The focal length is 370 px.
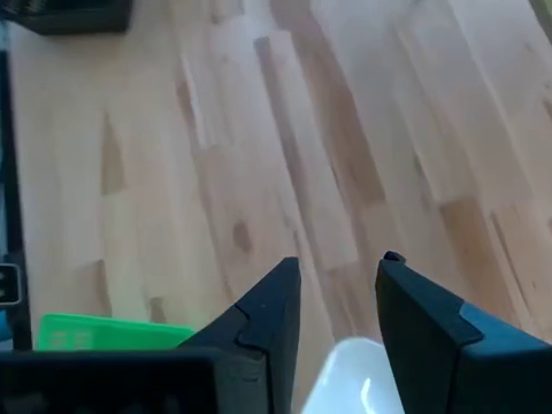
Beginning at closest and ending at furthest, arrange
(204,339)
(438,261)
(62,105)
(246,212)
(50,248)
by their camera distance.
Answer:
(204,339)
(438,261)
(246,212)
(50,248)
(62,105)

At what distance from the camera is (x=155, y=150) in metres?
0.439

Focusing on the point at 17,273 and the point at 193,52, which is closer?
the point at 17,273

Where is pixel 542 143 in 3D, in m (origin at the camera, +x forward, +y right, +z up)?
(0.347, 0.264, 0.063)

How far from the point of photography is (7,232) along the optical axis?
0.450 metres

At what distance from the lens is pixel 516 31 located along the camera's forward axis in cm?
37.9

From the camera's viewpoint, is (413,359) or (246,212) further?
(246,212)

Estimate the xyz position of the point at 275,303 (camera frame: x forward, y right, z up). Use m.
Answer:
(0.074, 0.000, -0.019)

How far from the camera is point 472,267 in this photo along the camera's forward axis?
1.103 feet

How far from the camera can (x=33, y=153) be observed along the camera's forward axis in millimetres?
474

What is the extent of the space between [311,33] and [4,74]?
0.407 m

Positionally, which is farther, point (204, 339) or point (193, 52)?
point (193, 52)

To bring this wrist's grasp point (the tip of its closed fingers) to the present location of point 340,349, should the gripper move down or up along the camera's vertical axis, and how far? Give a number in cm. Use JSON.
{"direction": "down", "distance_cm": 8.5}

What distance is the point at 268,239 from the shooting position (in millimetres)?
385

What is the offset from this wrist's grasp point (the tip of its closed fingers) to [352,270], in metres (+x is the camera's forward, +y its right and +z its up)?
(0.252, 0.056, -0.043)

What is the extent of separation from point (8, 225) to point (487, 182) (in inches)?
20.80

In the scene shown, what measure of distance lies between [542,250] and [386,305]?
32.3cm

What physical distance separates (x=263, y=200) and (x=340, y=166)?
8.9 centimetres

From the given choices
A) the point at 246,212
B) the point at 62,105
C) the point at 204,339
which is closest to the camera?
the point at 204,339

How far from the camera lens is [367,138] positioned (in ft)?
1.271

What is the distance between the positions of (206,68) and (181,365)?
45.8cm

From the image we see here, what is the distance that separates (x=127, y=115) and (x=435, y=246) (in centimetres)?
37.8

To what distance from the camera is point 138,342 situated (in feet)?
1.229

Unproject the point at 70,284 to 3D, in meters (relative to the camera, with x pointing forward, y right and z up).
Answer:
(0.421, -0.222, -0.085)

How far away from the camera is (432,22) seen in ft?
1.321

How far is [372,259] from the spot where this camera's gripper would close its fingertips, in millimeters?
263

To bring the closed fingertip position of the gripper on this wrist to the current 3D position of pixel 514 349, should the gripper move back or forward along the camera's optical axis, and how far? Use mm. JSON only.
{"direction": "back", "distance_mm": 52}
